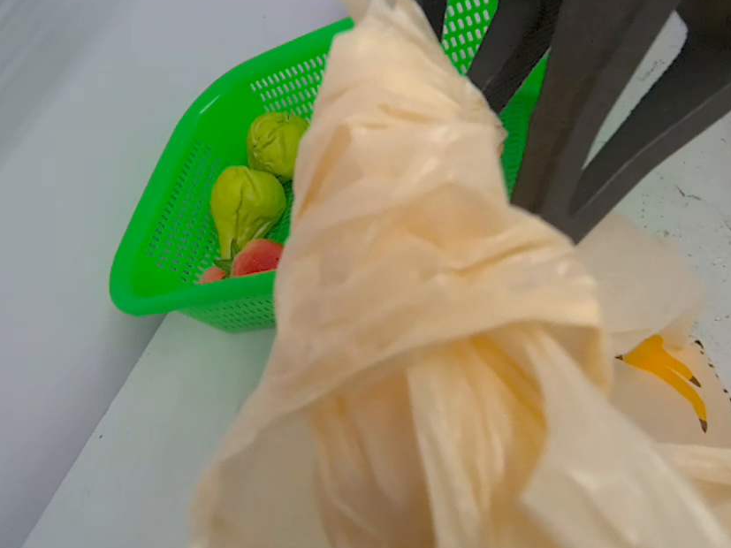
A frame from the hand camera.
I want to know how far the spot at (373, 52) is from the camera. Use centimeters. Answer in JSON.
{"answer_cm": 9.7}
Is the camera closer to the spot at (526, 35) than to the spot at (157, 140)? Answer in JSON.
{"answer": true}
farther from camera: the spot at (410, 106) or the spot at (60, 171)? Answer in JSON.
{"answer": "spot at (60, 171)"}
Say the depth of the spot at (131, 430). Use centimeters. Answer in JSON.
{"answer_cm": 53.4}
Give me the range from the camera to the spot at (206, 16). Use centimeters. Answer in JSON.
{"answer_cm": 61.1}
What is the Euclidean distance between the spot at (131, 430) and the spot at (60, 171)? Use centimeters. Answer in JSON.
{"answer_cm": 22.2}
